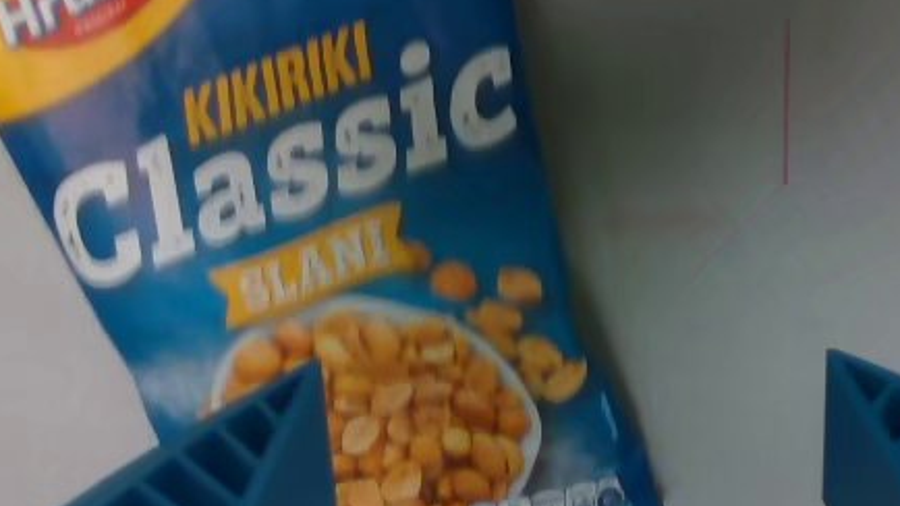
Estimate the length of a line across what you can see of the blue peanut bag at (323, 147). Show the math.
Real size ~ 12.9 cm
Endpoints: (49, 222), (527, 93)
Apparent size = sqrt((527 - 49)**2 + (222 - 93)**2) = 495 px
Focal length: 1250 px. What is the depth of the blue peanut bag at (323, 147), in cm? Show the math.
Distance from the camera = focal length * real size / apparent size = 1250 * 12.9 / 495 = 32.6 cm
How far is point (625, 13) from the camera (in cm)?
33.0
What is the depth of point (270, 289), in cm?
32.4
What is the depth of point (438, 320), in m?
0.32
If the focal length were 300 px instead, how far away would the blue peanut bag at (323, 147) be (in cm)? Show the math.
Distance from the camera = focal length * real size / apparent size = 300 * 12.9 / 495 = 7.8 cm
